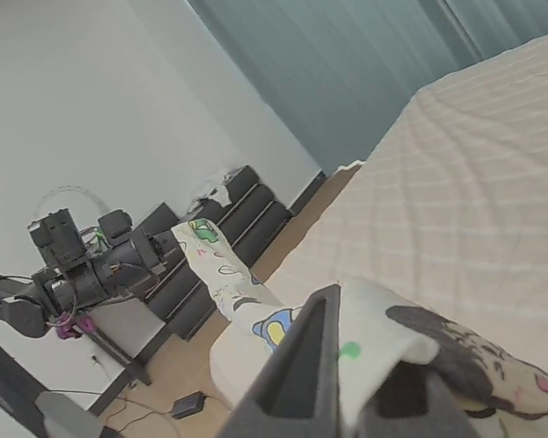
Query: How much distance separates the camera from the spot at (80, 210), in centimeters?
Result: 228.4 centimeters
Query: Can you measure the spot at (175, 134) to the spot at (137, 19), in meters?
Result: 0.931 meters
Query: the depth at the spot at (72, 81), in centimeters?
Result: 223.2 centimeters
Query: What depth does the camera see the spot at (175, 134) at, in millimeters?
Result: 2566 millimeters
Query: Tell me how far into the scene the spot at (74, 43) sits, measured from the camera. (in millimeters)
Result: 2217 millimeters
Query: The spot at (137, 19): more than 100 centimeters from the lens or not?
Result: Yes
